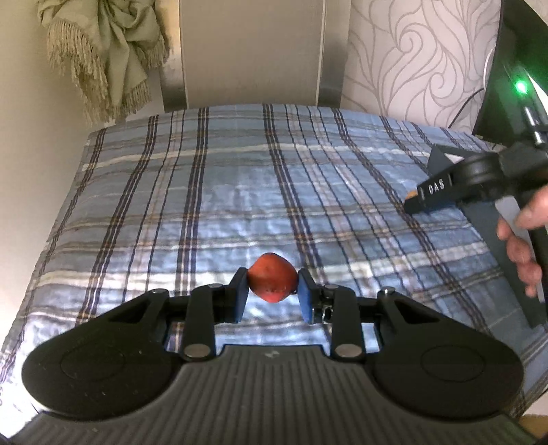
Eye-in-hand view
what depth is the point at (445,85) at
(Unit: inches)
21.4in
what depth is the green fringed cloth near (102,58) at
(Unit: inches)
10.8in
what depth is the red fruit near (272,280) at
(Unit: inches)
5.5in
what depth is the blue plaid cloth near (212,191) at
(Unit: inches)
11.2in
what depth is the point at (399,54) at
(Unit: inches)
19.5in
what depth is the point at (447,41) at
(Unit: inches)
17.8in
